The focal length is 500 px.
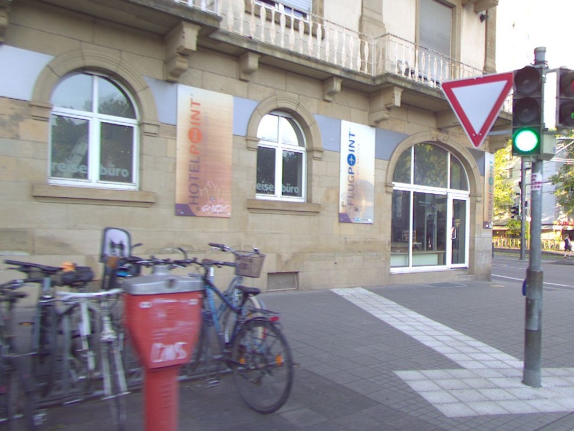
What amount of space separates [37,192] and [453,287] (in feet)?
29.3

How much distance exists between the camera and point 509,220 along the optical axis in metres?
65.3

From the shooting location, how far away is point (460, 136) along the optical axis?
44.8ft

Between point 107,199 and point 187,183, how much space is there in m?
1.41

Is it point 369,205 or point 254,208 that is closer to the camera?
point 254,208

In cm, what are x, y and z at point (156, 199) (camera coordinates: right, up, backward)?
(-218, 25, -854)

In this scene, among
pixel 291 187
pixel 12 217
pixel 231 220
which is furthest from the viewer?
pixel 291 187

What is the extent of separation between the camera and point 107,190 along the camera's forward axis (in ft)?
26.4

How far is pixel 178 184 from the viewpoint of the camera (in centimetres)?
880

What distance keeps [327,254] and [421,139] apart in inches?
175

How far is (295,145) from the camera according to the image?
1062 cm

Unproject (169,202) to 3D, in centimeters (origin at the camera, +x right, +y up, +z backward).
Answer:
(-201, 22, -869)

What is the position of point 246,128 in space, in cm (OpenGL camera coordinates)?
(-76, 159, -963)

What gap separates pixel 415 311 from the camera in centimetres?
835

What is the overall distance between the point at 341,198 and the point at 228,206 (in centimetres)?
289

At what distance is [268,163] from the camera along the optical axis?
16593 millimetres

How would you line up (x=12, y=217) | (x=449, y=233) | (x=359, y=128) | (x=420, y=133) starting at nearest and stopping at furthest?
(x=12, y=217)
(x=359, y=128)
(x=420, y=133)
(x=449, y=233)

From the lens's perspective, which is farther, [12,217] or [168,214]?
[168,214]

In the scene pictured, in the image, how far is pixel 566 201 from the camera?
60.7 m

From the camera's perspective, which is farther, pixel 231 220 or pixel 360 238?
pixel 360 238

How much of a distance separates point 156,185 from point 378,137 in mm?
5591

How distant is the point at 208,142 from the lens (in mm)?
9161

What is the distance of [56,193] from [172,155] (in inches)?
76.7
